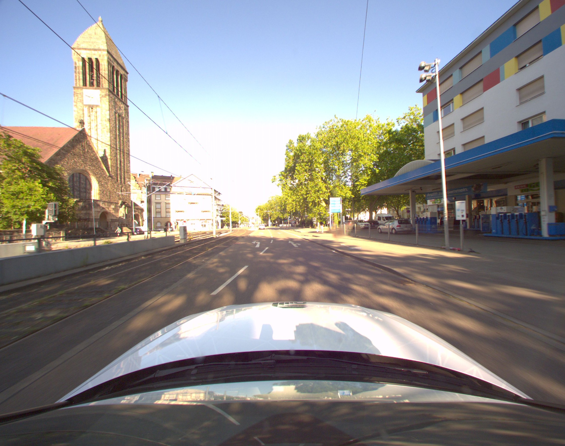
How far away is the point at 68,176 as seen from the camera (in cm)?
3724

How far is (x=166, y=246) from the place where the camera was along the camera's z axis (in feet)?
42.3

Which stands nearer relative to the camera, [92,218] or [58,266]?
[58,266]

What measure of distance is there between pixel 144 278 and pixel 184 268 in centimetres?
133

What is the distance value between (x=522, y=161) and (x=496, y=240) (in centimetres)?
484

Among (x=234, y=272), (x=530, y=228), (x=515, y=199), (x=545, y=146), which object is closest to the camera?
(x=234, y=272)

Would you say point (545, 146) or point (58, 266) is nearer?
point (58, 266)

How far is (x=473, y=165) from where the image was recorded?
12.5 metres

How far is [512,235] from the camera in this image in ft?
40.9

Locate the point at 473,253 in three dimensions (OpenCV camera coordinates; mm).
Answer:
(6799, 1127, 7689)

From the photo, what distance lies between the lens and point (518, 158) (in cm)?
1151

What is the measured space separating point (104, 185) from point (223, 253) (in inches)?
2022

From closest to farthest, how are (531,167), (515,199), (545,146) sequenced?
(545,146)
(531,167)
(515,199)

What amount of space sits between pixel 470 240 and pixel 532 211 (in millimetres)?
3984

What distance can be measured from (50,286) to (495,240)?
59.5ft

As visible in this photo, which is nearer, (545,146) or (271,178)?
(545,146)

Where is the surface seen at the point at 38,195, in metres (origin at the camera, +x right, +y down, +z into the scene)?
(-24.87, -2.65, 21.19)

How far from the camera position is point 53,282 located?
575 cm

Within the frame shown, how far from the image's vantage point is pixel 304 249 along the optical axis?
1193 centimetres

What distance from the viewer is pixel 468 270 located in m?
5.74

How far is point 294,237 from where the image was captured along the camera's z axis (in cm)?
2112

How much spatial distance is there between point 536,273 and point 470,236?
36.1ft

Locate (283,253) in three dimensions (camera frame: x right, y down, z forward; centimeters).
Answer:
(-17, 151, 1028)
